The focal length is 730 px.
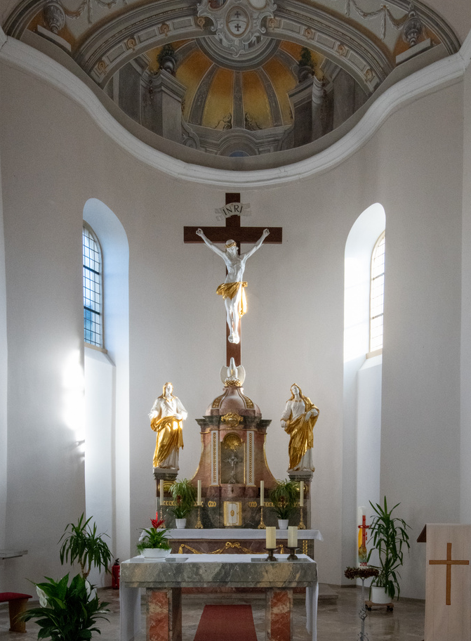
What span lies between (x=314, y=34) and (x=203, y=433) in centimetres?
686

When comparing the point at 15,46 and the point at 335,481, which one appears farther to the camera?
the point at 335,481

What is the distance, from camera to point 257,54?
13.6 m

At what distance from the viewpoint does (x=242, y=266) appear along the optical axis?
455 inches

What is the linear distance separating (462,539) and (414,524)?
3.69 m

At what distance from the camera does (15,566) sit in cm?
916

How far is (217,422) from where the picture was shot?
10551mm

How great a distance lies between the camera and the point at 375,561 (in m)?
11.0

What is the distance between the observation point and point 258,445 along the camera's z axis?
10.6 m

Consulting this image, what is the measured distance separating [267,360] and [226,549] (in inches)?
164

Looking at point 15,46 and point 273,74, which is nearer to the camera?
point 15,46

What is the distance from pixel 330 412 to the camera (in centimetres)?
1227

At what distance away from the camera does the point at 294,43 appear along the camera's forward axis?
13.1 metres

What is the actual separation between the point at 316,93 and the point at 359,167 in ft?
6.89

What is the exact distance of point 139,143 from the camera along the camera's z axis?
1301 centimetres

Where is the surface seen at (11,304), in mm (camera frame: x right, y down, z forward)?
(-2997, -209, 9797)

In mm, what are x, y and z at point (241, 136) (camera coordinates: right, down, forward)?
(126, -3615, 14389)

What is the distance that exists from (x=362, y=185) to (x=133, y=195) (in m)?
4.02

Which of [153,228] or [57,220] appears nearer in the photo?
[57,220]

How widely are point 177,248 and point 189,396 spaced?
2.70 m

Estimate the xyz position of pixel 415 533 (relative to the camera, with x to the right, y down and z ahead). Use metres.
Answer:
(2.48, 2.94, 9.90)
